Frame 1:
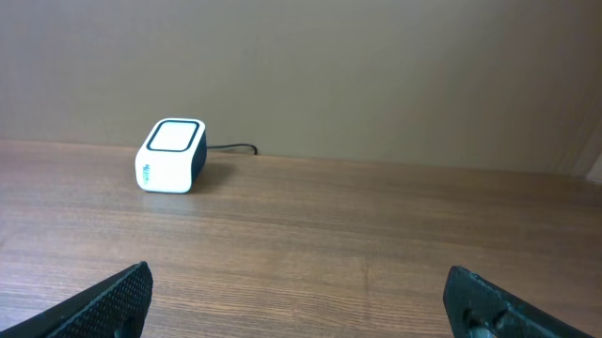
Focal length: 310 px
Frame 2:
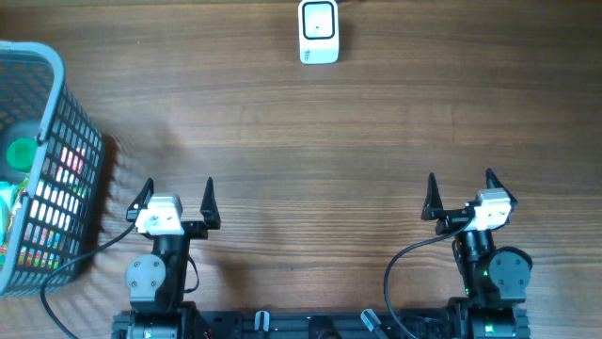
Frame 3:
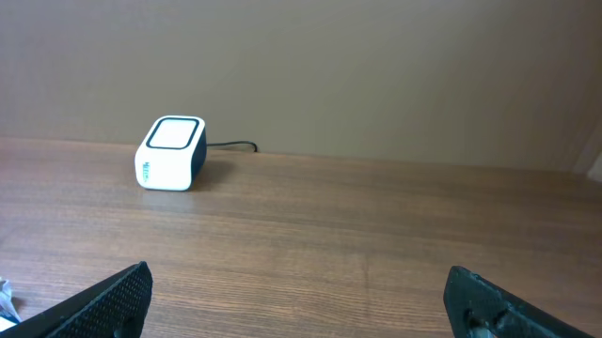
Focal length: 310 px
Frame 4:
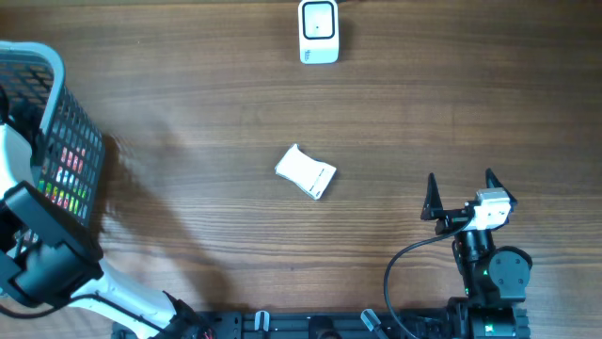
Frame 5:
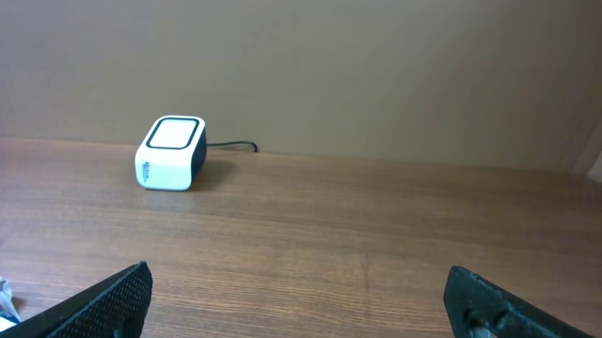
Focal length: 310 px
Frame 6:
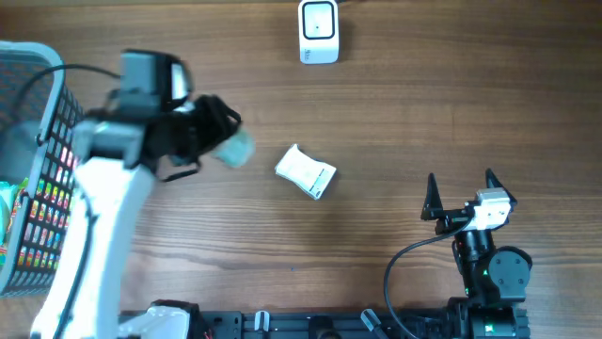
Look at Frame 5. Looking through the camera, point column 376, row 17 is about 515 millimeters away.
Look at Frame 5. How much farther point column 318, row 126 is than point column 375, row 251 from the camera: 230 millimeters.
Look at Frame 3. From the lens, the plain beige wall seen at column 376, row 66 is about 549 millimeters away.
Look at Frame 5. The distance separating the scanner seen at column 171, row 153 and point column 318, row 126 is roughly 279 millimeters.
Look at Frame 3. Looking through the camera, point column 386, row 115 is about 588 millimeters away.
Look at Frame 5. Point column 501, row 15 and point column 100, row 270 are 684 millimeters apart.
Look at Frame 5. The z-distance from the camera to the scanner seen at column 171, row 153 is 470 millimeters.
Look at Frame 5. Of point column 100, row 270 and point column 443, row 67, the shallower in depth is point column 100, row 270.
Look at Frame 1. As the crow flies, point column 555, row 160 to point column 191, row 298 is 704 millimeters.
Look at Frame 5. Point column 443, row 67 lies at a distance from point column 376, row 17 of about 149 millimeters.
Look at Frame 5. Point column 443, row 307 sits 305 millimeters from the camera.
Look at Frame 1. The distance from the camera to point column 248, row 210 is 454 millimeters.
